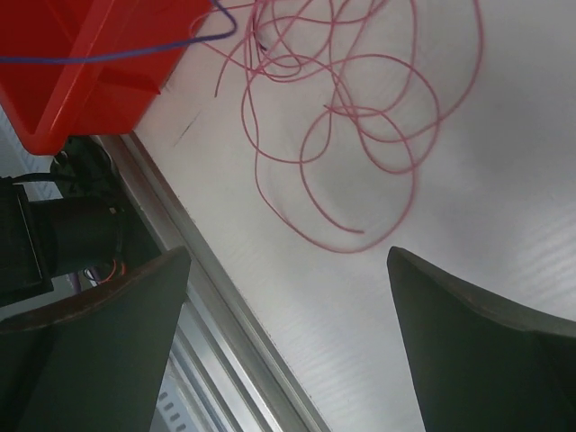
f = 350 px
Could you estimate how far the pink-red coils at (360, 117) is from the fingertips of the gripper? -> 9.7 centimeters
